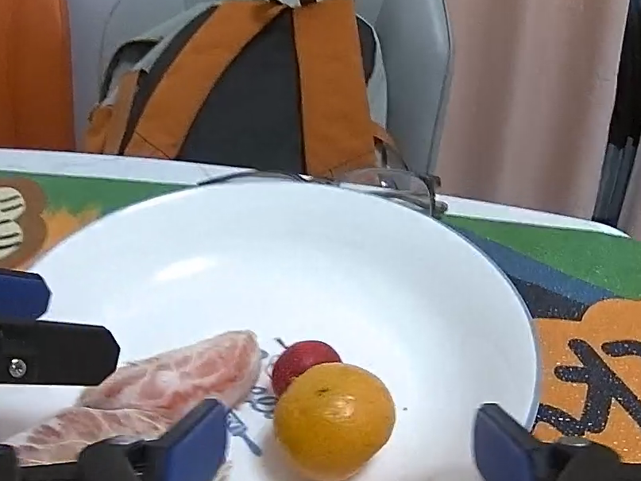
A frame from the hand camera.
In the camera image, is the round orange mandarin located at <334, 422> up or down from the white round plate located at <395, 254>?
=> Down
Tell me: is the round orange mandarin located at <334, 422> closer to or farther from the camera than the white round plate located at <395, 254>?
=> Closer
For grasp planning: is the width of the round orange mandarin located at <334, 422> more than 2.6 cm? Reply YES or NO.
=> YES
